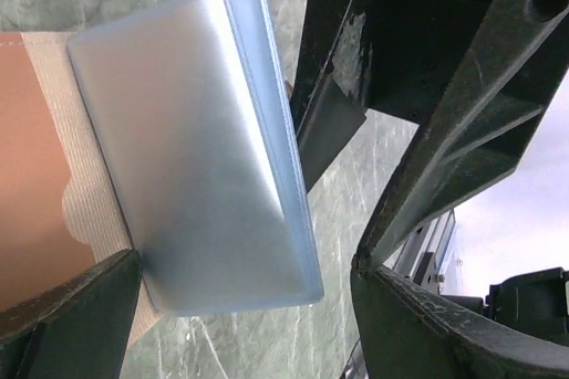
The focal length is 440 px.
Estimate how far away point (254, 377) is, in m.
0.22
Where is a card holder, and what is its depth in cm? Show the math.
Position in the image: (180, 79)
Edge pixels: (163, 3), (225, 311)
Size in pixels = √((225 - 163)² + (311 - 3)²) = 314 px
Actual size ≈ 9.9 cm
Distance from the camera = focal length · actual size / size in pixels = 440 · 9.9 / 314 = 13.9 cm
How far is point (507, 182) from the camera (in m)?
0.63
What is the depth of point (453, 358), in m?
0.08
